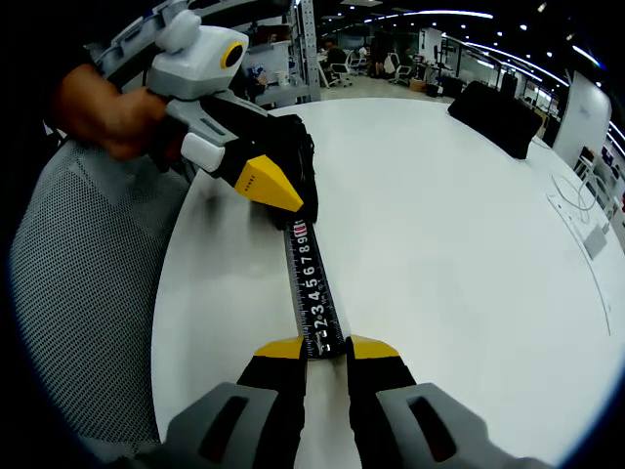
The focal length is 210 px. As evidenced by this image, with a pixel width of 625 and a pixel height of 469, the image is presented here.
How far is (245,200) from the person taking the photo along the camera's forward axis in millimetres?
217

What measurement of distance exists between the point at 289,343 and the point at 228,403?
0.158 ft

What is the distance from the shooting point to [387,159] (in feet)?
0.80

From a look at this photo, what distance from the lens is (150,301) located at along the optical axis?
165mm

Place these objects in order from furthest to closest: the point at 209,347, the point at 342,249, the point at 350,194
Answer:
1. the point at 350,194
2. the point at 342,249
3. the point at 209,347

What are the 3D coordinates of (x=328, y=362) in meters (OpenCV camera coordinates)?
(0.005, 0.076, 0.114)

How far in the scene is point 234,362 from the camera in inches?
4.60

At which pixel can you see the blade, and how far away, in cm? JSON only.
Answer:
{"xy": [310, 289], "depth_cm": 13.4}

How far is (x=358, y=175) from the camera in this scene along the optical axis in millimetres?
226

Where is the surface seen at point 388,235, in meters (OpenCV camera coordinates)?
(0.058, -0.004, 0.171)

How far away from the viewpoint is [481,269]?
0.463 ft

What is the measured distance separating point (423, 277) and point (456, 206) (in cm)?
10.2

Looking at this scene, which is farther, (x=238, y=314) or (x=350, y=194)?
(x=350, y=194)

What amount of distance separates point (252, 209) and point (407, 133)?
280 millimetres

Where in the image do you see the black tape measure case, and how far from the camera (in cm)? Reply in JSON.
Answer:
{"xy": [298, 160], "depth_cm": 15.0}

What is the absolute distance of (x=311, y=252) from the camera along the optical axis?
5.98 inches

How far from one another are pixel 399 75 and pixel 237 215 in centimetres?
519.0

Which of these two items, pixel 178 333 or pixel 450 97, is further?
pixel 450 97

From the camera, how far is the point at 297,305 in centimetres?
13.3
